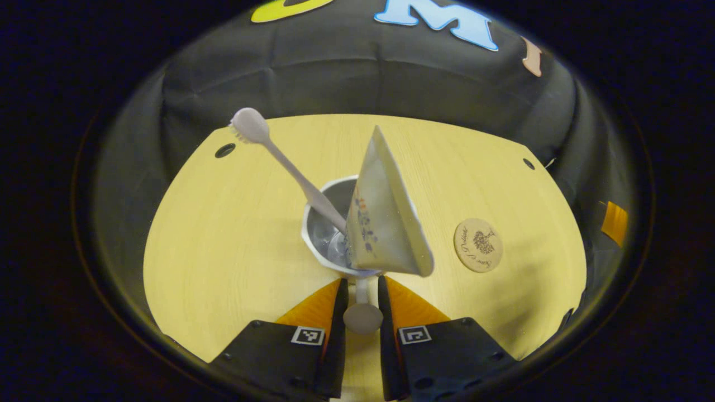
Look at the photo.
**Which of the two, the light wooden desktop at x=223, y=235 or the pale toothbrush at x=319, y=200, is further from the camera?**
the light wooden desktop

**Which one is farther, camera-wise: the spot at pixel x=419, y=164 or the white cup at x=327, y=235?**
the spot at pixel x=419, y=164

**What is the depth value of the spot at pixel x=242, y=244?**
approx. 19.4 cm

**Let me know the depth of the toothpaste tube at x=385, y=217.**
approx. 6.7 cm

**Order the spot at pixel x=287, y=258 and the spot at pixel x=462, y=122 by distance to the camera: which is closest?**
the spot at pixel x=287, y=258

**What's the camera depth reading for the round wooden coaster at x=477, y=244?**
approx. 21.0 cm

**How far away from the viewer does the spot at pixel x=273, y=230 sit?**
approx. 21.1 cm

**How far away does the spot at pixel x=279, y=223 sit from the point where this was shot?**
approx. 21.8 cm

